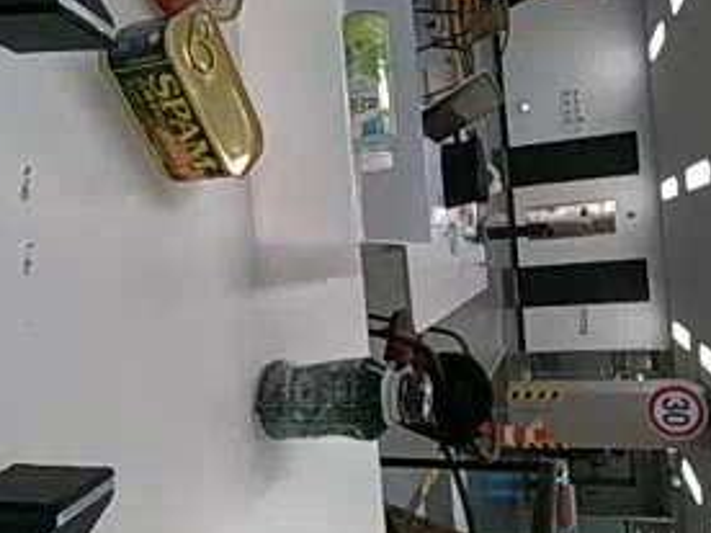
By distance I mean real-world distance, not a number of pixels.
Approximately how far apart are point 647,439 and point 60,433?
7.29m

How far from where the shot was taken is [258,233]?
0.45 metres

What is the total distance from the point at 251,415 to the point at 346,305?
0.22 metres

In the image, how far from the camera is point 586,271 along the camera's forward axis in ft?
23.64

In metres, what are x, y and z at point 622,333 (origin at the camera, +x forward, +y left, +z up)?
(7.186, -3.517, -0.885)

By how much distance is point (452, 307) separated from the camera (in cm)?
166.9

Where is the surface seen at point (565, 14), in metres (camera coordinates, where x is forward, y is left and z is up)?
(6.916, -2.686, 3.235)

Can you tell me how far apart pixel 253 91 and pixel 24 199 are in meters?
0.21

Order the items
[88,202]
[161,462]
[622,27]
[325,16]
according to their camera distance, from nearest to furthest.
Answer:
1. [88,202]
2. [161,462]
3. [325,16]
4. [622,27]

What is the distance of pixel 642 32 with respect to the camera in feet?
21.87

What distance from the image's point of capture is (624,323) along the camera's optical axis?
7.16 m

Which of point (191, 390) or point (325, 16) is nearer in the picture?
point (191, 390)

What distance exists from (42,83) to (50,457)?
0.599 ft

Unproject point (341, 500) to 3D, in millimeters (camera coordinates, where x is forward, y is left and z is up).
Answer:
(587, 14, -244)

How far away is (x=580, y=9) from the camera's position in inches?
269.82

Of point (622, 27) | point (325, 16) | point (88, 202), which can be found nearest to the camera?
point (88, 202)

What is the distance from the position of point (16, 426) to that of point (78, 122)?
15.5 centimetres

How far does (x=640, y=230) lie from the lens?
22.822ft

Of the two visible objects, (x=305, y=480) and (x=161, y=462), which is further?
(x=305, y=480)

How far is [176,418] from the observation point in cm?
36.1

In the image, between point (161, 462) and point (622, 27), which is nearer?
point (161, 462)

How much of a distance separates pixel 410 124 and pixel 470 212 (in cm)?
137.0

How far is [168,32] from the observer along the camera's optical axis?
0.31 meters
